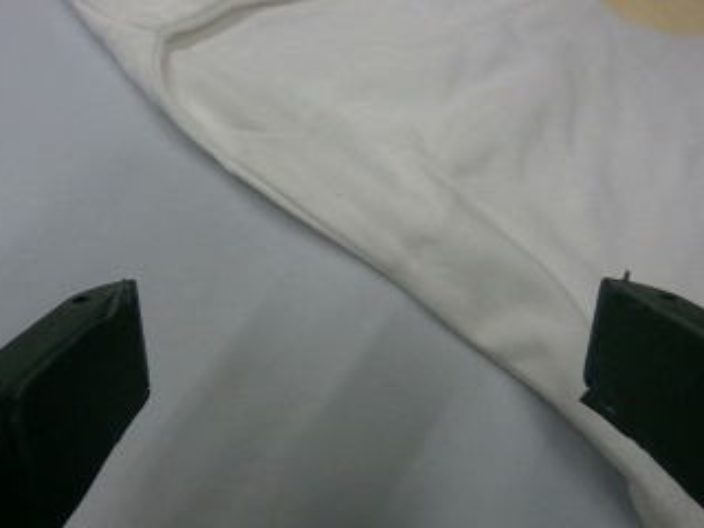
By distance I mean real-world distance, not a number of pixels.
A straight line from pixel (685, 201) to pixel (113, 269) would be 18.3 centimeters long.
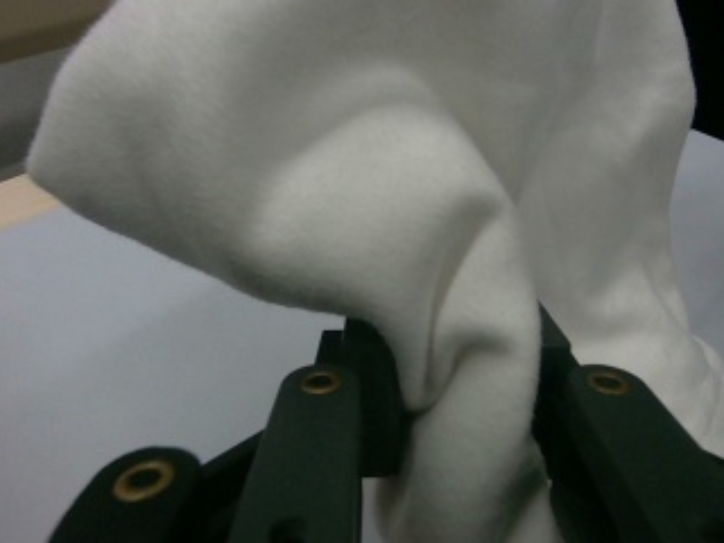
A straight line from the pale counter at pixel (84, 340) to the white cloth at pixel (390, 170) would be 26.6 centimeters long.
